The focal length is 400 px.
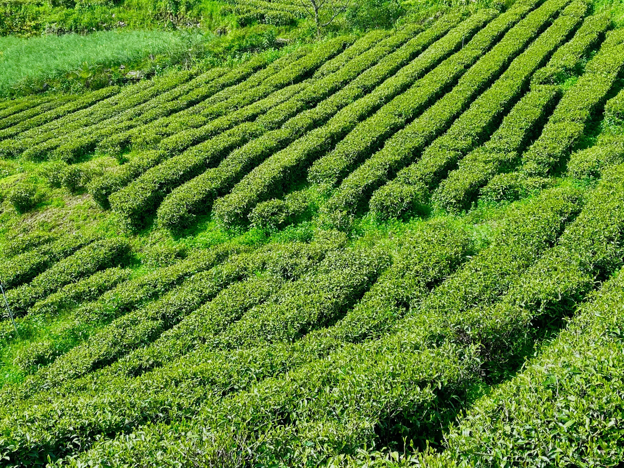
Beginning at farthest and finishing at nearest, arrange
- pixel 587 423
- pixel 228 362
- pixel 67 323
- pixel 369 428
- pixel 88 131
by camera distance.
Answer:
pixel 88 131
pixel 67 323
pixel 228 362
pixel 369 428
pixel 587 423

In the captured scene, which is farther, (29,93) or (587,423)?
(29,93)

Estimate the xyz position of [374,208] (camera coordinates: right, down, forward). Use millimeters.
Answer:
(2513, -1016, 15953)

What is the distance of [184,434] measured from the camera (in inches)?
276

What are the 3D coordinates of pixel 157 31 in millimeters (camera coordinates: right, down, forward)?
(-17932, -23553, 46250)

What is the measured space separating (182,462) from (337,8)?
45.8 m

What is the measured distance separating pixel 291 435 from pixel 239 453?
900 millimetres

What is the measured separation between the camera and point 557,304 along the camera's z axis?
30.9 ft

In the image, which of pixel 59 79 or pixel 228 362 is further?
pixel 59 79

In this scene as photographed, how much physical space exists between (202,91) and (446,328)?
27657mm

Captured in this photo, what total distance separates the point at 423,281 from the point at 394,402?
4.58 metres

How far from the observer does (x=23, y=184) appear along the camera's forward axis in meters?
21.5

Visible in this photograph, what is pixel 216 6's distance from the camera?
152ft

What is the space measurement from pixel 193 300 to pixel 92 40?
44.9m

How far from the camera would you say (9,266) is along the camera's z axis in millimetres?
15898

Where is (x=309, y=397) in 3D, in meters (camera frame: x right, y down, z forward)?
(-0.05, 3.18, 7.75)

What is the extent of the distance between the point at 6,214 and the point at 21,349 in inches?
445

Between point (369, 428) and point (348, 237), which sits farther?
point (348, 237)

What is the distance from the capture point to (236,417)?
7301mm

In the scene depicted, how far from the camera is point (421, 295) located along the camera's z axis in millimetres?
10742

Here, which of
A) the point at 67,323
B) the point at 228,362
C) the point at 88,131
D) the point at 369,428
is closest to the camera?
the point at 369,428

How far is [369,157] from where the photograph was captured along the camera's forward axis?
63.9 ft

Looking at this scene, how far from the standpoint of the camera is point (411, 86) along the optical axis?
83.4 ft
